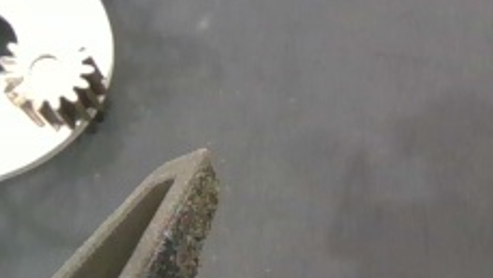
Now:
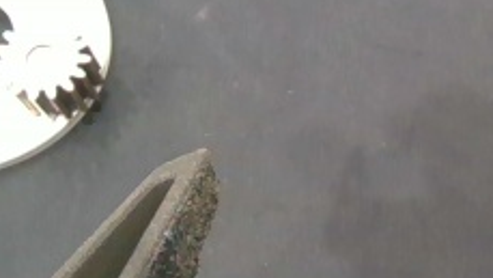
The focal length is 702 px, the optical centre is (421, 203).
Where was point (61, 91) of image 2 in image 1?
[64, 101]
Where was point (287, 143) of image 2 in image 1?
[289, 150]
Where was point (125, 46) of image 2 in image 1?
[128, 56]
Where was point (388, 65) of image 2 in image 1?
[389, 72]
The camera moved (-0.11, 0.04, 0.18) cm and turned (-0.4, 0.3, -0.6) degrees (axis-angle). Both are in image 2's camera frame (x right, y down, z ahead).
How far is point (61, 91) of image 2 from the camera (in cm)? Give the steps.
Match in image 1: (64, 101)
Lens distortion: small
Without the rotation = (64, 101) rotated by (0.4, -0.3, 0.6) degrees = (60, 92)
Parallax in x = 60 − 61 = -1 px, too small to triangulate
Estimated depth ≈ 32.6 cm
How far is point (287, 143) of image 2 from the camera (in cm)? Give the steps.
Match in image 1: (289, 150)
Lens distortion: small
Without the rotation = (289, 150) rotated by (0.4, -0.3, 0.6) degrees = (286, 144)
Parallax in x = 286 − 287 = -1 px, too small to triangulate
Estimated depth ≈ 36.4 cm
